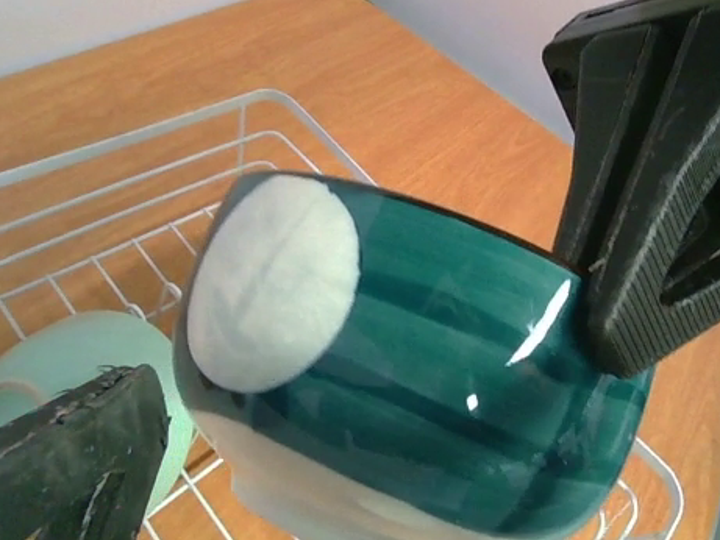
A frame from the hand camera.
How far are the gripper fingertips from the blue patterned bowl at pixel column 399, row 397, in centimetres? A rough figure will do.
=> 1 cm
